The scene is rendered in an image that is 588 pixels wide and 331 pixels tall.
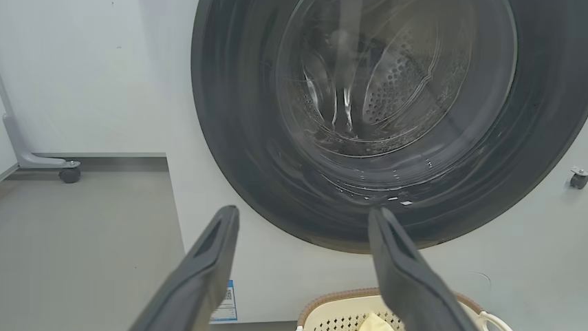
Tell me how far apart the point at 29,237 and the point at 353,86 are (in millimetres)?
900

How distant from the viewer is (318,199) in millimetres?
461

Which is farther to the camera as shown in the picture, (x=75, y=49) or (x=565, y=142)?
(x=75, y=49)

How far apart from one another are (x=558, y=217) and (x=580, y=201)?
161mm

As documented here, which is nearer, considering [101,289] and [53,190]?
[101,289]

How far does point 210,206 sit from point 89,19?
785mm

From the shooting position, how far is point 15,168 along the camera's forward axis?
107.9 centimetres

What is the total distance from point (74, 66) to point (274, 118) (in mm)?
867

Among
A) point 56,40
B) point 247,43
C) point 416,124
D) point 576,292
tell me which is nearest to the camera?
point 247,43

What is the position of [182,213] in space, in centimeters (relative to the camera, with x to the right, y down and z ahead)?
(-16.0, 6.9, 48.7)

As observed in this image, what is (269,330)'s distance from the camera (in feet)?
2.041

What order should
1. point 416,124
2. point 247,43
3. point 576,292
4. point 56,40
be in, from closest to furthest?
point 247,43 → point 416,124 → point 576,292 → point 56,40

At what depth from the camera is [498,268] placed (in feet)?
1.876

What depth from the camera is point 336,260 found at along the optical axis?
541mm

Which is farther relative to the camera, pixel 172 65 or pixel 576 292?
pixel 576 292

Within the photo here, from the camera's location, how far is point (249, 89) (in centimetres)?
40.6

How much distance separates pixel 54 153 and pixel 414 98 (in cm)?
117.1

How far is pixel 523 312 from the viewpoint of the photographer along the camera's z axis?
2.165ft

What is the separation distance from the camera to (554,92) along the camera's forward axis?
15.50 inches

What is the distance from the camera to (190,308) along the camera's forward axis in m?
0.075

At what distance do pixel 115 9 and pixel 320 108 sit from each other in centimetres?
77.4

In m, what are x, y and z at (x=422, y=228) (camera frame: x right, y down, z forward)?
(0.179, 0.088, 0.470)

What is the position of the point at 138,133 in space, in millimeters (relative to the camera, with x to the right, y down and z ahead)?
(-505, -102, 1107)
